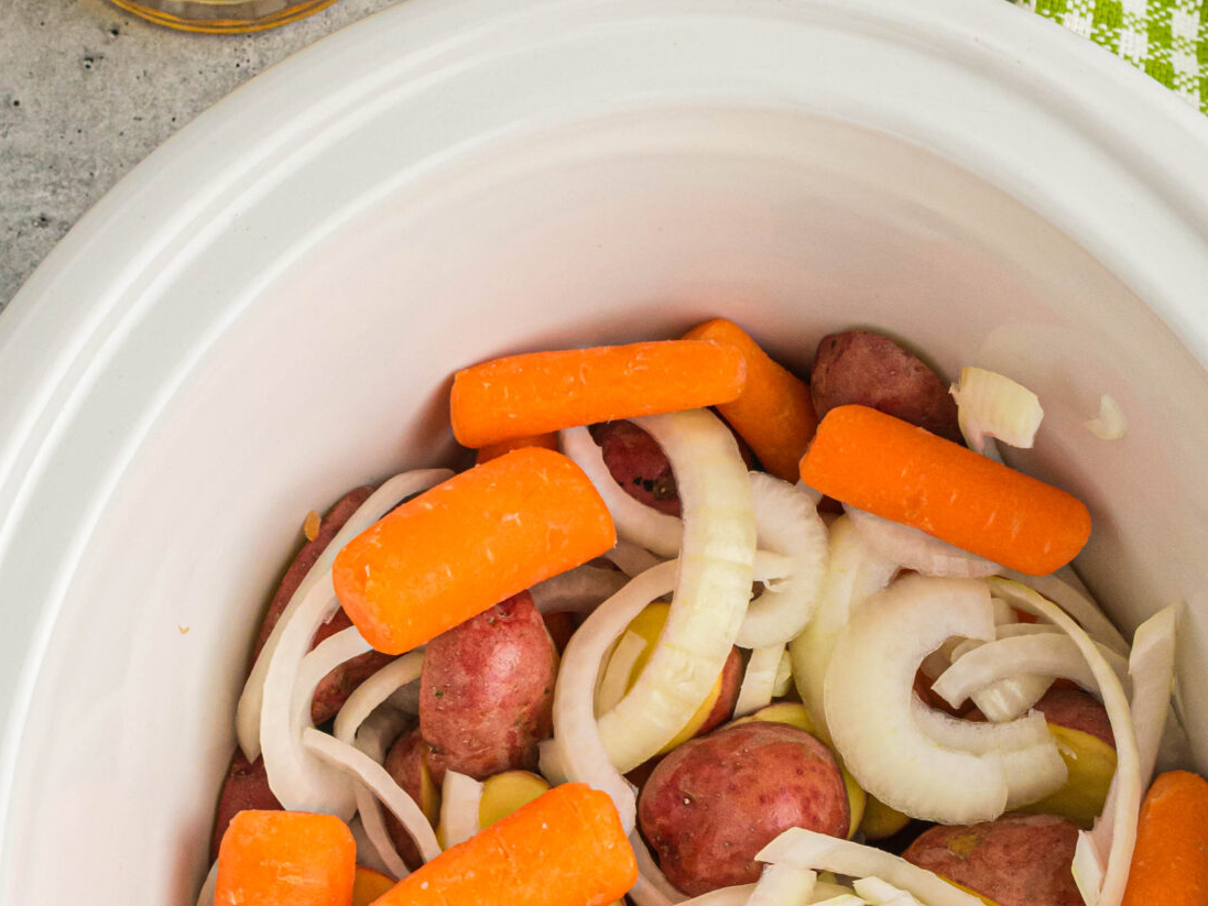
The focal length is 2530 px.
What's the distance to the white onion slice @ (x=694, y=589) from the camera position? (in millimetres)
458

is the camera less than 800 mm away from the red potato @ (x=737, y=800)
(Y/N)
Y

Depth reading at the spot at pixel (x=760, y=210)? (in millimetres)
444

Give the depth of the spot at pixel (x=1045, y=746) relative to the camera. (in millimetres)
463

Estimate depth: the spot at pixel (x=1142, y=130). (in millimetres)
405

